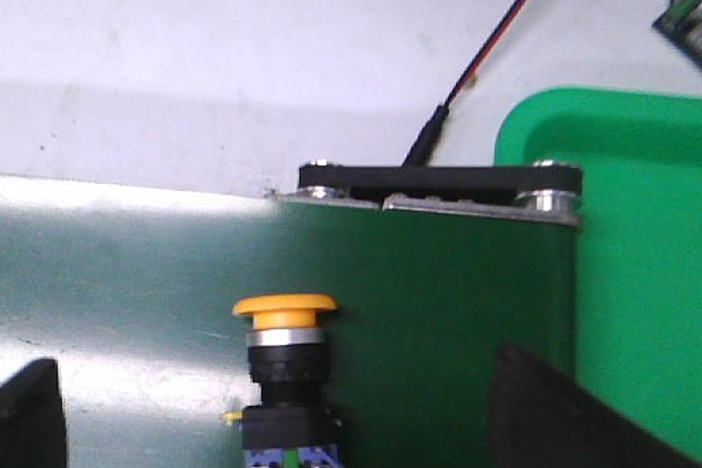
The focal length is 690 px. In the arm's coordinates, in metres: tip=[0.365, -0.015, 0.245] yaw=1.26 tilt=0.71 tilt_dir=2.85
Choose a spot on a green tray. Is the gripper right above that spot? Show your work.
Green tray: at (651, 153)
Spot straight below the gripper: (295, 437)
Gap right in the image ≈ 0.176 m
Gap up in the image ≈ 0.132 m
Image right, in the arm's axes = (cos(yaw), sin(yaw)) = (cos(1.26), sin(1.26)) = (0.306, 0.952)
Image up, in the arm's axes = (-sin(yaw), cos(yaw)) = (-0.952, 0.306)
Move = gap right × image right + gap up × image up = 0.176 × (0.306, 0.952) + 0.132 × (-0.952, 0.306) = (-0.072, 0.208) m
Target = tip + move = (0.365, -0.015) + (-0.072, 0.208) = (0.293, 0.193) m
Length of the move = √((-0.072)² + 0.208²) = 0.220 m
Lined up (within 0.02 m)? 0.220 ≥ 0.02, so no
